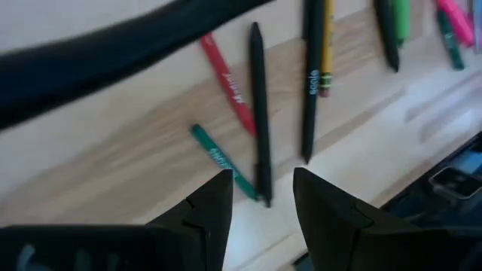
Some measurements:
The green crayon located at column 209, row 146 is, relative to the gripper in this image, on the left.
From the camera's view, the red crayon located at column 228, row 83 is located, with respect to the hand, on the left.
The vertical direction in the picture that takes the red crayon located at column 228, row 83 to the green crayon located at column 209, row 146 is down.
